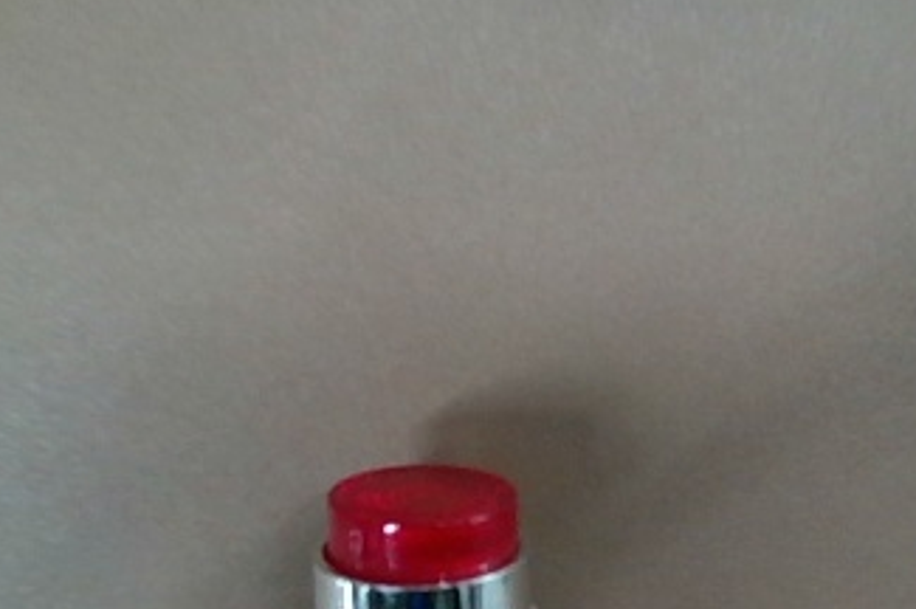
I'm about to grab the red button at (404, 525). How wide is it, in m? About 0.022 meters, judging by the image.
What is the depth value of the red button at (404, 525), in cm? It's about 12.5 centimeters away.
